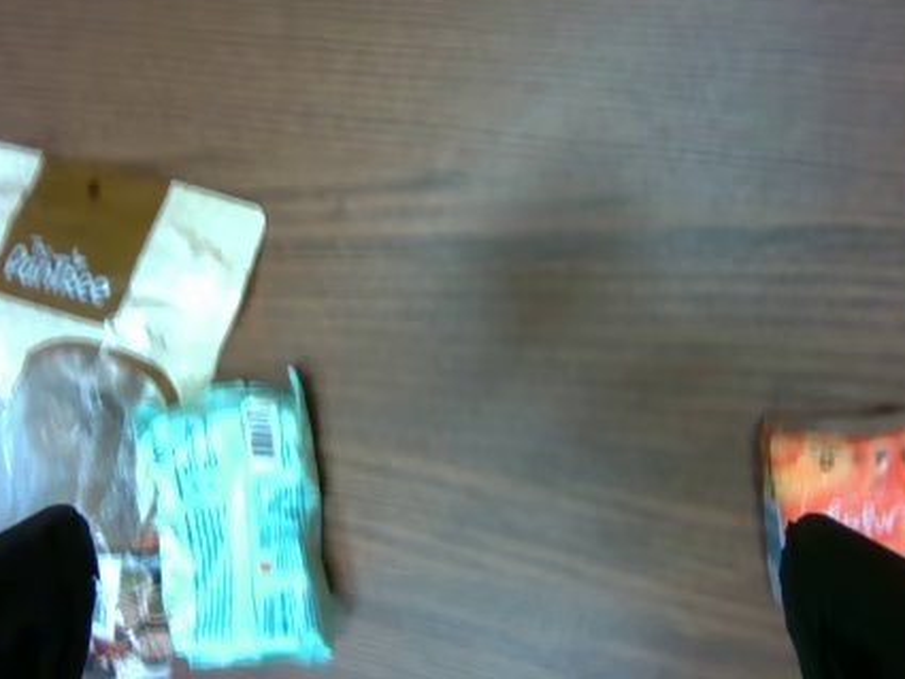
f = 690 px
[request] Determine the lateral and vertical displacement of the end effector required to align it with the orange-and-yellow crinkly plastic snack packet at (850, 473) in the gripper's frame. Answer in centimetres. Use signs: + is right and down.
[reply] (13.6, 8.4)
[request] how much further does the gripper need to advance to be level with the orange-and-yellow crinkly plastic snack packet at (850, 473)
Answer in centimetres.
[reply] 11.8
